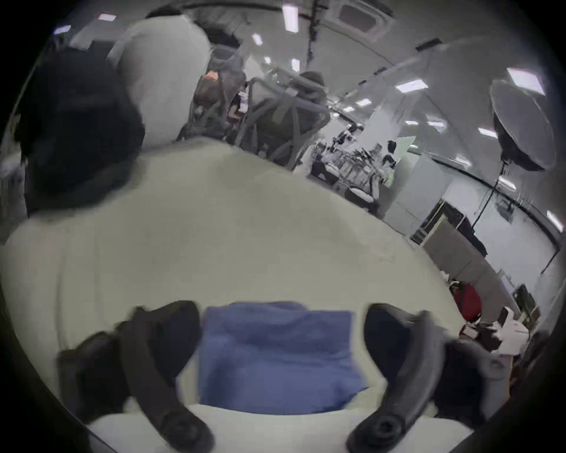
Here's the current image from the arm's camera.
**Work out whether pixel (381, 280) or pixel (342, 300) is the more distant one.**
pixel (381, 280)

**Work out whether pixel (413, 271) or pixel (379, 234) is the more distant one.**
pixel (379, 234)

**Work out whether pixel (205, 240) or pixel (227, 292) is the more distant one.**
pixel (205, 240)

